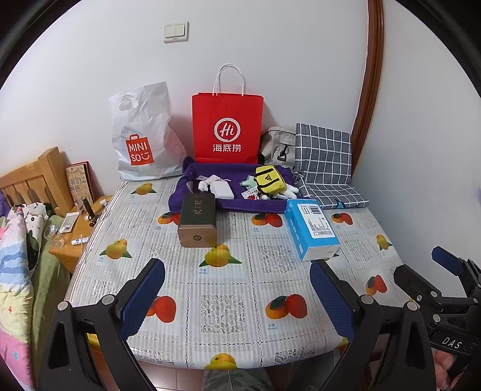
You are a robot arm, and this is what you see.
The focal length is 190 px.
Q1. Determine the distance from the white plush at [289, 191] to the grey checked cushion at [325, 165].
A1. 0.228 m

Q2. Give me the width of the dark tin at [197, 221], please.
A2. 0.077 m

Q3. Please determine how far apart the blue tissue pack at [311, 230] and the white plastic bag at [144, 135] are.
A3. 0.510 m

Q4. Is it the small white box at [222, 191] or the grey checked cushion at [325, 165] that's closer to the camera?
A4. the small white box

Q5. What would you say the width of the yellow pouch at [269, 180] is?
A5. 0.079 m

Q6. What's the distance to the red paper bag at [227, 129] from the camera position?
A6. 0.568 m

